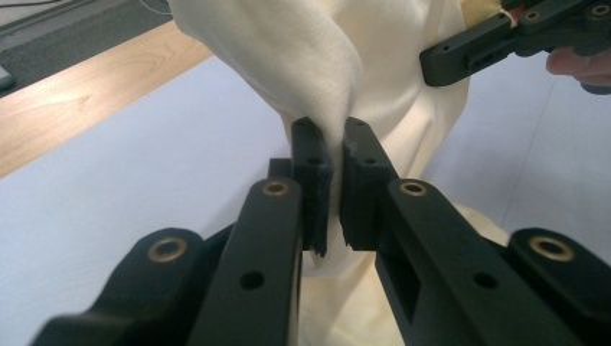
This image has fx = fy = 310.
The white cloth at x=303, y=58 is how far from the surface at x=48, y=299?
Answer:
Roughly 19.6 centimeters.
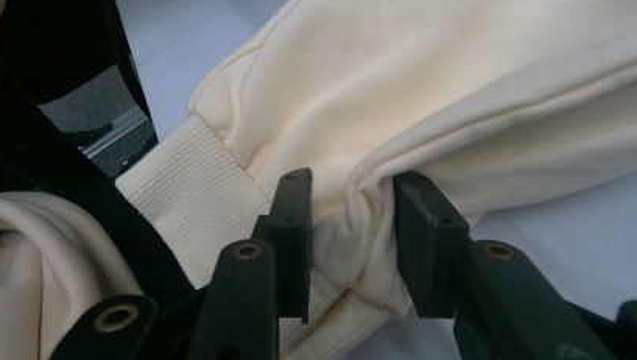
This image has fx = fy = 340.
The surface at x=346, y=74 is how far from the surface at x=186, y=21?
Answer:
Roughly 16.8 centimeters.
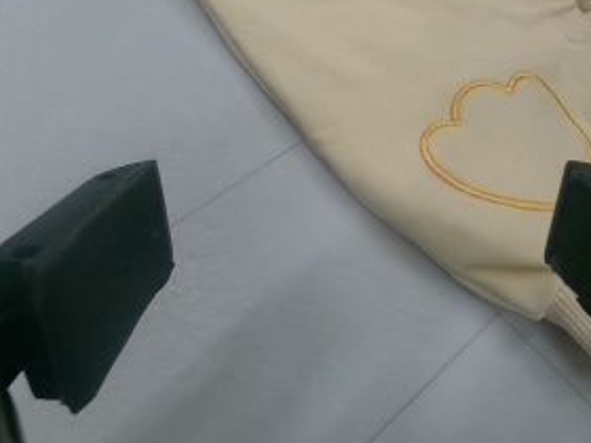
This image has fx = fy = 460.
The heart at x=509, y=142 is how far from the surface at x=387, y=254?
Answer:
Roughly 5.8 centimeters.
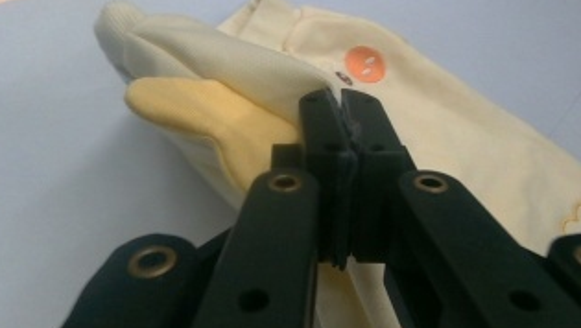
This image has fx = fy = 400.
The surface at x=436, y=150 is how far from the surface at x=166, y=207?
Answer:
Roughly 17.6 centimeters.
